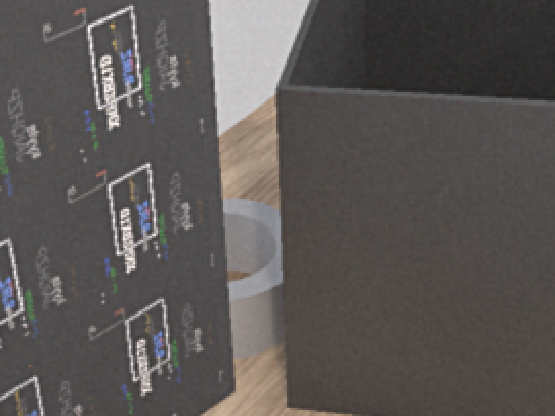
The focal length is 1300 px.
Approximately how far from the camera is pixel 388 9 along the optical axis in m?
0.950

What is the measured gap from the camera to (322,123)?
668 millimetres

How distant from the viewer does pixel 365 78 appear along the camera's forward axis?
0.986 meters

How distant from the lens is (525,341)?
0.722 metres

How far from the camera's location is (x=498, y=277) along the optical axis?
0.701 meters

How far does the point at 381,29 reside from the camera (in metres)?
0.961

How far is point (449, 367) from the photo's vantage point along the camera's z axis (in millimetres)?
744

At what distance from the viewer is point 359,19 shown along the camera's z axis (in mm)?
932
